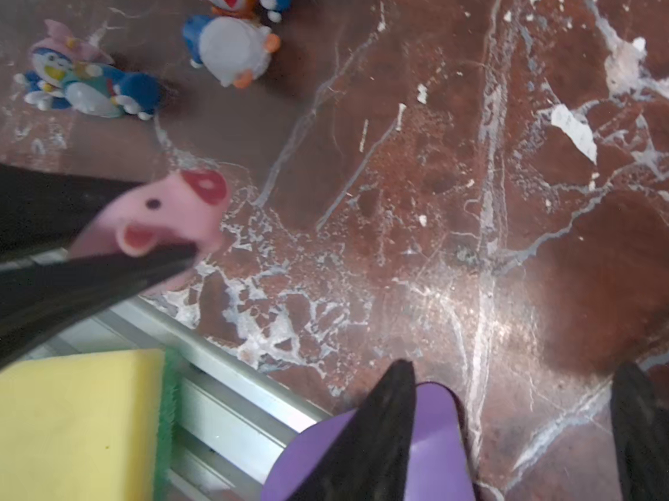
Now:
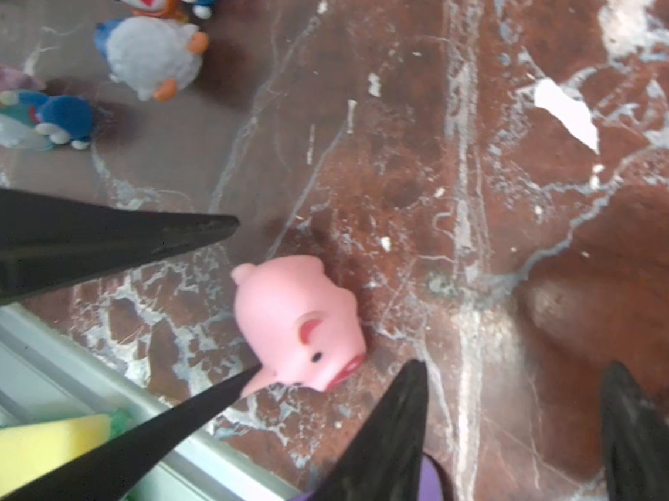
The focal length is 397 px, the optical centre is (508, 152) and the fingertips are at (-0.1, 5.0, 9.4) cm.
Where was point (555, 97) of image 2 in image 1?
[567, 119]
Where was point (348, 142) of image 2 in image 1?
[396, 137]
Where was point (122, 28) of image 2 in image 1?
[212, 26]
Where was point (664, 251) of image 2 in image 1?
[638, 240]
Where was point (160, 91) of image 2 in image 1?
[239, 80]
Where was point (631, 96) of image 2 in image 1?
[623, 125]
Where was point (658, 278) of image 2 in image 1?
[633, 259]
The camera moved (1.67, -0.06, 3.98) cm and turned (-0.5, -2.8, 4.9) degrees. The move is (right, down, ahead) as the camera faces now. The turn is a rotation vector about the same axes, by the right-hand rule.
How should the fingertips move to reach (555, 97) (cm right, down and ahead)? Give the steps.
Same point in image 1: (567, 119)
Lens distortion: small
Without the rotation = (567, 119) rotated by (0.5, 2.8, -4.9) degrees = (584, 109)
Parallax in x = 584 - 555 = 29 px
Pixels from centre = 584 - 508 = 76 px
Depth = (focal length * move right - pixels from centre * move ahead) / parallax = (397 * 1.67 - 76 * 3.98) / 29 = (662.99 - 302.48) / 29 = 360.51 / 29 = 12.4 cm
Right of the camera = (x - centre x) * depth / focal length = (555 - 508) * 12.4 / 397 = 1.5 cm
Down from the camera = (y - centre y) * depth / focal length = (97 - 152) * 12.4 / 397 = -1.7 cm
Offset = (right, down, depth) - fingertips = (1.5, -1.7, 12.4) - (-0.1, 5.0, 9.4) = (1.6, -6.7, 3.0) cm
Would closing now pinch that exact spot? no
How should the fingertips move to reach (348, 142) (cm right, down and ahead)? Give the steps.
Same point in image 1: (396, 137)
Lens distortion: small
Without the rotation = (396, 137) rotated by (0.5, 2.8, -4.9) degrees = (416, 142)
Parallax in x = 416 - 348 = 68 px
Pixels from centre = 416 - 508 = -92 px
Depth = (focal length * move right - pixels from centre * move ahead) / parallax = (397 * 1.67 - (-92) * 3.98) / 68 = (662.99 - (-366.16)) / 68 = 1029.15 / 68 = 15.1 cm
Right of the camera = (x - centre x) * depth / focal length = (348 - 508) * 15.1 / 397 = -6.1 cm
Down from the camera = (y - centre y) * depth / focal length = (142 - 152) * 15.1 / 397 = -0.4 cm
Offset = (right, down, depth) - fingertips = (-6.1, -0.4, 15.1) - (-0.1, 5.0, 9.4) = (-6.0, -5.4, 5.7) cm
Would closing now pinch that exact spot? no
